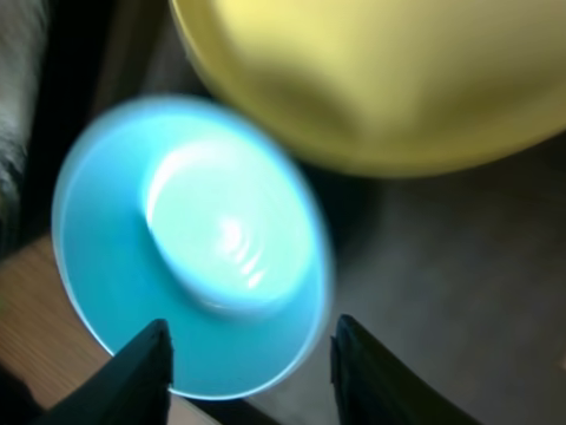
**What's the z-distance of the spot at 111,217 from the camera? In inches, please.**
7.1

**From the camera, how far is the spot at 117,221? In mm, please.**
182

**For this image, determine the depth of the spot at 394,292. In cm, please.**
17.1

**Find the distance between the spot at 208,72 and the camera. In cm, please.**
15.2

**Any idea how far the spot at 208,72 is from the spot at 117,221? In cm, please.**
8.5

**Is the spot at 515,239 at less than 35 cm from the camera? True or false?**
true

